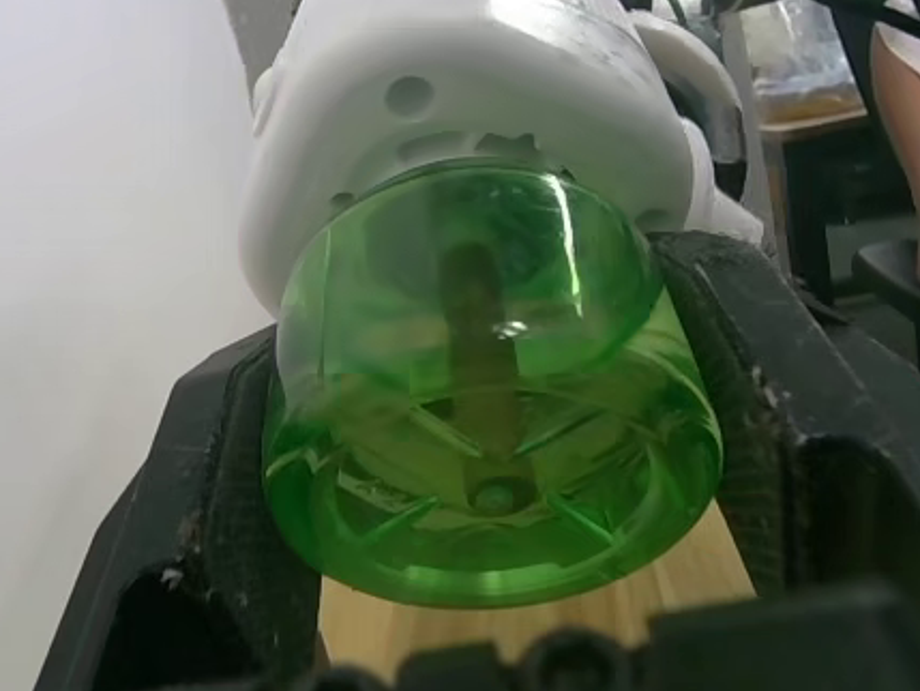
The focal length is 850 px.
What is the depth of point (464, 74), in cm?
9.3
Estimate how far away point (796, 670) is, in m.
0.055
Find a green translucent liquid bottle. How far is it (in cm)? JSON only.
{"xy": [492, 432], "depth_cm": 7.8}
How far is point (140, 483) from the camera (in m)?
0.073
